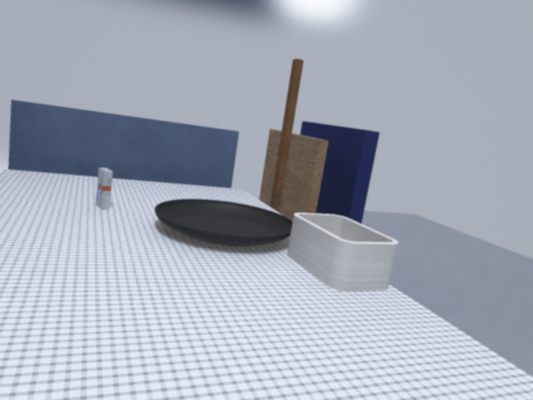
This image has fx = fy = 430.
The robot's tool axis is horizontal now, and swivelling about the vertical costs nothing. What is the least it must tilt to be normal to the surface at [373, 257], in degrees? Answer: around 0°
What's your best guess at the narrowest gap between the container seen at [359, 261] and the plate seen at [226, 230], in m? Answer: around 0.005 m
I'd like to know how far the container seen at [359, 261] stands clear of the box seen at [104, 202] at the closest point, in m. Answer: around 0.298 m
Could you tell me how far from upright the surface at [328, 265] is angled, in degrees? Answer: around 0°
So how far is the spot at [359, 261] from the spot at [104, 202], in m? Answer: around 0.412 m
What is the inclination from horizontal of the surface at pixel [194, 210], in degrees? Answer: around 30°
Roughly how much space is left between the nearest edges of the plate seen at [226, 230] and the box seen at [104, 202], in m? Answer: around 0.086 m
